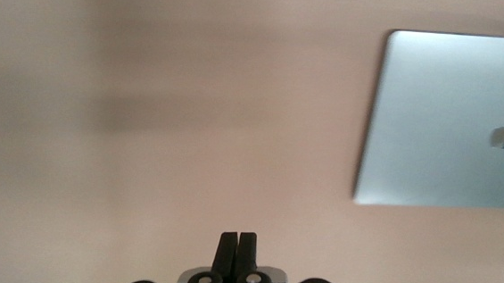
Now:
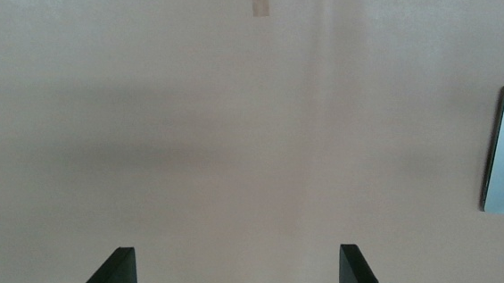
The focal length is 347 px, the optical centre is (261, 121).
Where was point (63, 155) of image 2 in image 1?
out of view
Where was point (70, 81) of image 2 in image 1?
out of view
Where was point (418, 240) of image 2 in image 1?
[270, 232]
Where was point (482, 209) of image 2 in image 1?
[354, 196]
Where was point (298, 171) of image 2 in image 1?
[91, 147]
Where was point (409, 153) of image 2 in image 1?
[249, 124]
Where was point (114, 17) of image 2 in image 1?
out of view
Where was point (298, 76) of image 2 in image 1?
[58, 6]
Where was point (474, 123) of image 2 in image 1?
[341, 85]
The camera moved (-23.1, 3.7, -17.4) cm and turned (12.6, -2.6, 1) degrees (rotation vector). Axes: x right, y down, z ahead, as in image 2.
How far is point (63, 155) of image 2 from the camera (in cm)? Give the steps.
Same point in image 1: out of view, so can't triangulate
Estimated depth ≈ 54.6 cm
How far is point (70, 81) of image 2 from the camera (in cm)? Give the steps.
Same point in image 1: out of view, so can't triangulate
Estimated depth ≈ 51.9 cm
